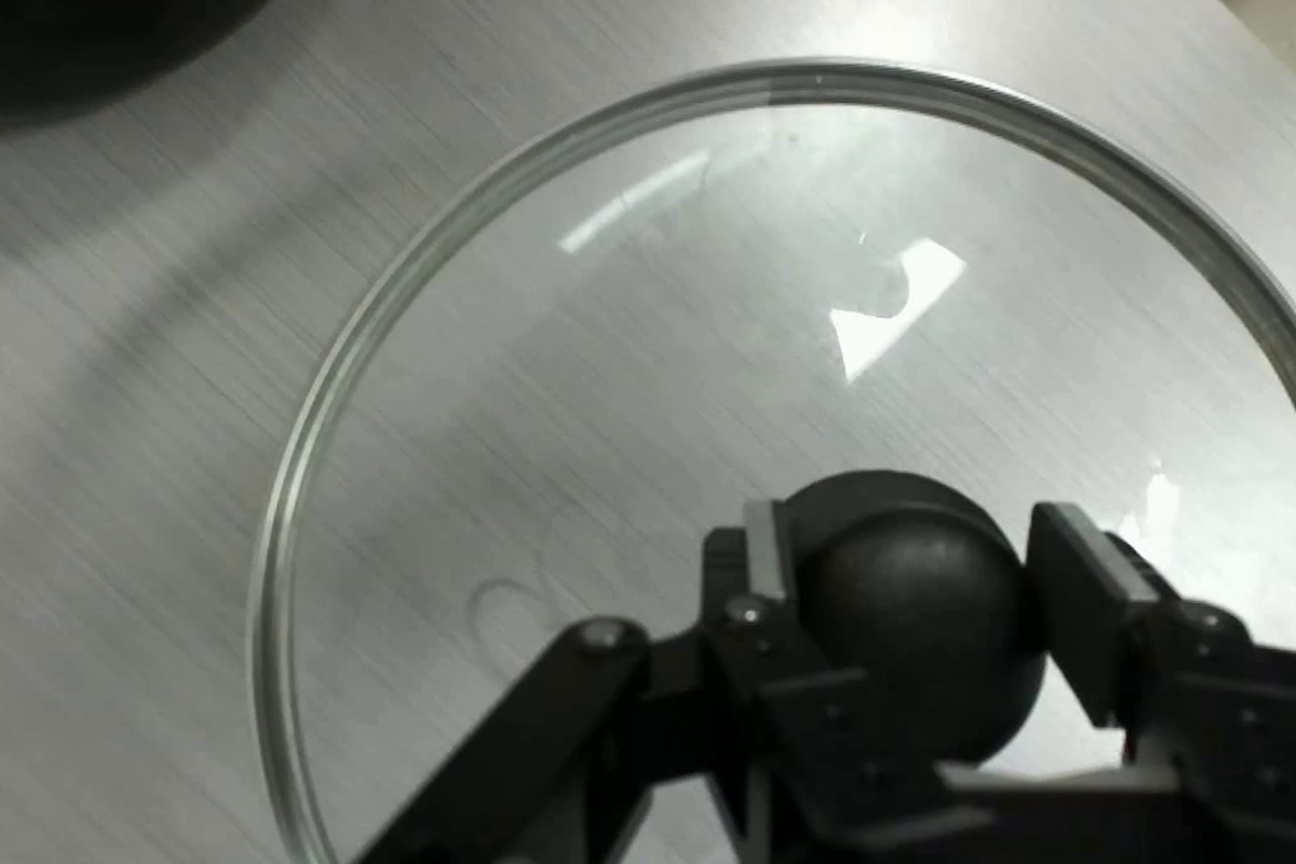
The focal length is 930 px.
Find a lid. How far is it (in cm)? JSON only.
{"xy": [816, 271], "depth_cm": 33.7}
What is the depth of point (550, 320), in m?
0.322
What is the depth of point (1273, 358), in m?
0.214
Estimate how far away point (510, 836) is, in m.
0.086
